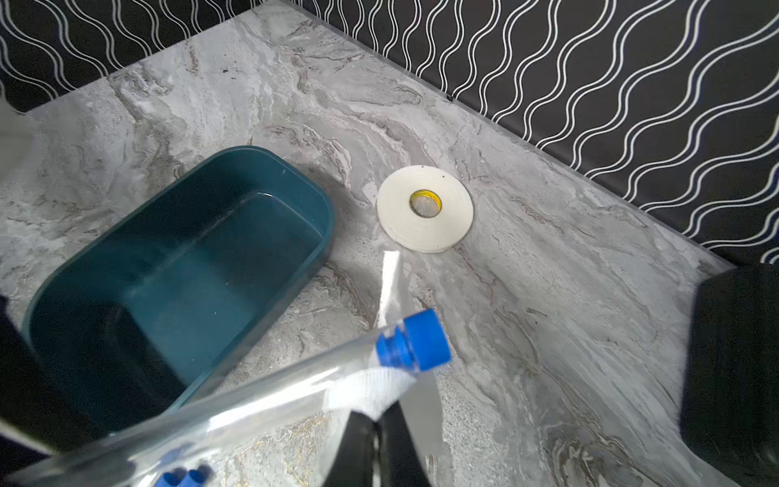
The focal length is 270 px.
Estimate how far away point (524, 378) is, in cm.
27.1
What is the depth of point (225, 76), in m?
0.456
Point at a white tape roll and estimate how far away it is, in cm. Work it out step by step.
Location: (420, 191)
Endpoints: (377, 209), (472, 209)
Apparent size = 472 - 377 = 95 px
True size ~ 12.1 cm
Distance = focal length * true size / apparent size = 270 * 12.1 / 95 = 34.4 cm
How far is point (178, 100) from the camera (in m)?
0.426
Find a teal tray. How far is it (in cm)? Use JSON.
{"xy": [152, 311], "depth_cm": 28.0}
